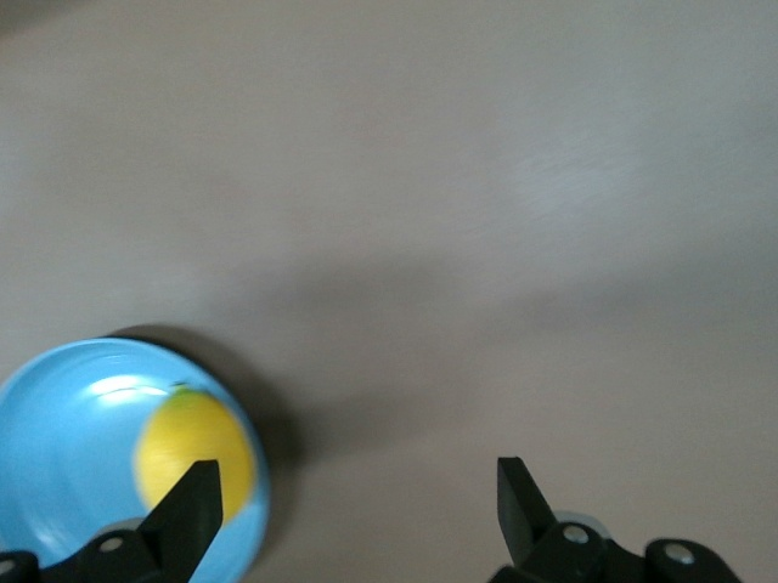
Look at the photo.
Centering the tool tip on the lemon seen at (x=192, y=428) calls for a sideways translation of 10 cm to the left.
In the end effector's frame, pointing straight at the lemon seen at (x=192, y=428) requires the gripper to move down.
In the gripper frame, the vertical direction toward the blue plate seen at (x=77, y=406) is down.
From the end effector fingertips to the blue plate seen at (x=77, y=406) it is 25 cm.
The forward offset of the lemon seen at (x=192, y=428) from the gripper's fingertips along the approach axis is 11 cm.
